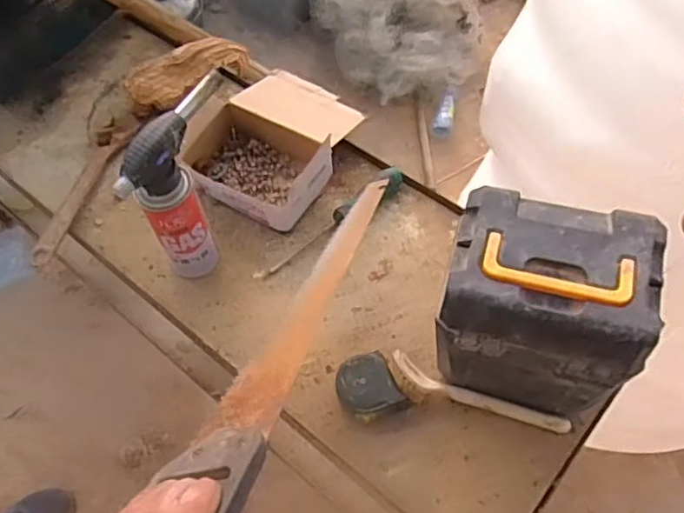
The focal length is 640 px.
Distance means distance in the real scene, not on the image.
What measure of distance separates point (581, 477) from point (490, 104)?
0.912 m

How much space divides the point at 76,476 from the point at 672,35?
142.3 cm

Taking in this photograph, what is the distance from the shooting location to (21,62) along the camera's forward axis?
978 mm

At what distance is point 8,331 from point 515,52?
4.656ft

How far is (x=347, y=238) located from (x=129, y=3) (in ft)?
1.922

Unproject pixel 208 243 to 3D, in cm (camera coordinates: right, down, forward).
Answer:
(-17.0, -1.6, 79.8)

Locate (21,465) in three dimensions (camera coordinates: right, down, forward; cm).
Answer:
(-74.5, 48.6, 143.7)

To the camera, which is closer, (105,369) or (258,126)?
(258,126)

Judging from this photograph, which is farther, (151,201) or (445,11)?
(445,11)

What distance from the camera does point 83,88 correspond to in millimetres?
1026

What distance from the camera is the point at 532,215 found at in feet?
1.910

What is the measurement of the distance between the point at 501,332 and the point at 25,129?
80.5 centimetres

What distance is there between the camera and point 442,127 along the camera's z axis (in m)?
1.939

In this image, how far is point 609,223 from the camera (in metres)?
0.577

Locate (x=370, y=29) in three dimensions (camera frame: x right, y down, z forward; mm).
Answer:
(81, -645, 1822)

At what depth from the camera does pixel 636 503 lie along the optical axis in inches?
53.18

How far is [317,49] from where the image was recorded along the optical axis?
2.176 metres

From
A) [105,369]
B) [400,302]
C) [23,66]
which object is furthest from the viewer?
[105,369]

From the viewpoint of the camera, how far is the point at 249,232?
85.9 centimetres

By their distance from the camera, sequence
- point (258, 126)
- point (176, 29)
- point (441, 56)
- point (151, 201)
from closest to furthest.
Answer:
1. point (151, 201)
2. point (258, 126)
3. point (176, 29)
4. point (441, 56)

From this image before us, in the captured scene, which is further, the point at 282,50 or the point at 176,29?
the point at 282,50

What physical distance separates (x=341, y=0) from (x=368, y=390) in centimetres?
155.3

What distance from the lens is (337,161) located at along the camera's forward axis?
2.994 feet
